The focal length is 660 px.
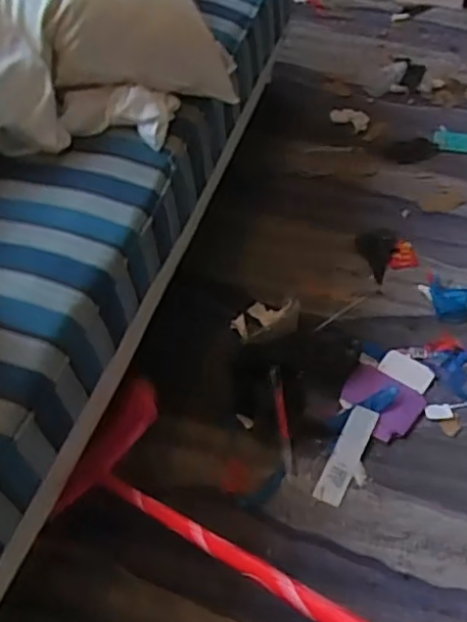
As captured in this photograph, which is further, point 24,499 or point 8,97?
point 8,97

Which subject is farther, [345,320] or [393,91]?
[393,91]

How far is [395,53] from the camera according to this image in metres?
2.06

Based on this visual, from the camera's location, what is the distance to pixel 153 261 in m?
1.07

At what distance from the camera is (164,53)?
1135 mm

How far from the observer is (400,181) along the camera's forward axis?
1.63 meters

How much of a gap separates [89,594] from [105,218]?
1.893 ft

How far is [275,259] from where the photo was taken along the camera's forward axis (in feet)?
4.78

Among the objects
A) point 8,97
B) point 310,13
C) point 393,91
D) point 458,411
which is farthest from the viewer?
point 310,13

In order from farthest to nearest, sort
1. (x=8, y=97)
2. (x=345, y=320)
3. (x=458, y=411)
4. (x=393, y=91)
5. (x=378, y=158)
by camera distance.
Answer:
(x=393, y=91) → (x=378, y=158) → (x=345, y=320) → (x=458, y=411) → (x=8, y=97)

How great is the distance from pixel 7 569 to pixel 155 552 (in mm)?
271

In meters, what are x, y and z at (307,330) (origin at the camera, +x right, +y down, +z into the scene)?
(0.146, 0.040, 1.295)

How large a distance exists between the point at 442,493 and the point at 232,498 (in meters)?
0.36

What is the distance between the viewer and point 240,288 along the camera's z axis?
1391 mm

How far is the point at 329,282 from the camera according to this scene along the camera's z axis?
4.628ft

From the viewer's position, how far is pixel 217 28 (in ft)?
4.46

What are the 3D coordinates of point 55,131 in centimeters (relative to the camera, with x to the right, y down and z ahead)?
(-27.6, -27.8, 108.6)

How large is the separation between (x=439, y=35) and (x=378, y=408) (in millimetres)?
1491

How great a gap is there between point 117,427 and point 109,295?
0.752 ft

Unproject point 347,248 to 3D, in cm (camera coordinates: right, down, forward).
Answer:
(25.6, -13.6, 147.0)

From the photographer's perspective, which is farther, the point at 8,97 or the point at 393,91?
the point at 393,91

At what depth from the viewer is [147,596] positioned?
98.6 centimetres

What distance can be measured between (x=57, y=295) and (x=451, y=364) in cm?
74.7
